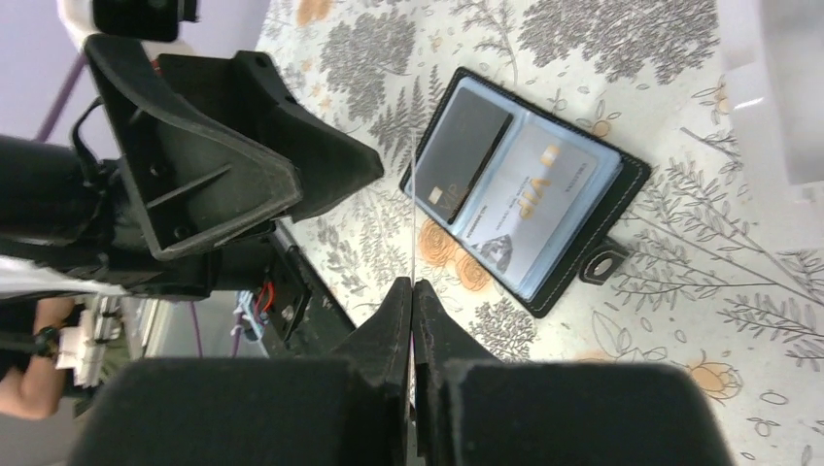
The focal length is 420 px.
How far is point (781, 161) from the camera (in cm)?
13.2
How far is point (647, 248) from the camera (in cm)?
21.3
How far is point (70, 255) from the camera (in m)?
0.282
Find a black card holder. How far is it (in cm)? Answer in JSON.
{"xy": [593, 257], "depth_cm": 22.8}
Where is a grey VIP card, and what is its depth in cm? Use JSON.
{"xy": [544, 172], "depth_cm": 24.5}
